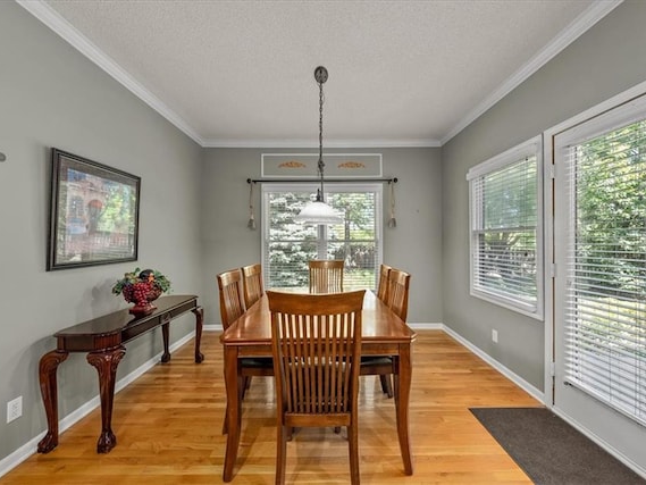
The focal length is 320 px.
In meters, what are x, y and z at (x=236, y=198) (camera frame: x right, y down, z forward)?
(-1.22, -0.63, 4.53)

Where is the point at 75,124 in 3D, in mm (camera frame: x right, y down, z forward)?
(-1750, -836, 2272)

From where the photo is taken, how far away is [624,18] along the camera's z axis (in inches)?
69.9

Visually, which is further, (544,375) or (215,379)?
(215,379)

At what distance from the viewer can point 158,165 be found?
133 inches

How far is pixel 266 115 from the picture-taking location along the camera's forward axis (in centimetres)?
359

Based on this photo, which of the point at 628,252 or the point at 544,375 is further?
the point at 544,375

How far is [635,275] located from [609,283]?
0.55ft

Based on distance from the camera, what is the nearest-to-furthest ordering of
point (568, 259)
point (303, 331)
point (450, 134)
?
point (303, 331) < point (568, 259) < point (450, 134)

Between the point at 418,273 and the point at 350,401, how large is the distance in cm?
322

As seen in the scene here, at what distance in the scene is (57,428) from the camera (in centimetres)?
196

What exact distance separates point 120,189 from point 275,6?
1.90 metres

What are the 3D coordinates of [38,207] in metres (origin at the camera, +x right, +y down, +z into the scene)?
(-1.74, -0.22, 1.96)

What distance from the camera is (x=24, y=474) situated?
176 cm

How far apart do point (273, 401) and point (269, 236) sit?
96.7 inches

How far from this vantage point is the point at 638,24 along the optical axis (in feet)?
5.59

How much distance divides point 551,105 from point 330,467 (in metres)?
2.90

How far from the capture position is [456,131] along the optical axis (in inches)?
156

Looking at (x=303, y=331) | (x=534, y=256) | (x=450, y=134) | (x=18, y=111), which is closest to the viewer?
(x=303, y=331)

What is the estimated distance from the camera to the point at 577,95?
2114mm

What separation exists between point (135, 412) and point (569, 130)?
3.73 m

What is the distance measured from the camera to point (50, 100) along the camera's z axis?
2.07 metres

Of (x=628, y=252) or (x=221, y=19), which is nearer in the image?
(x=628, y=252)
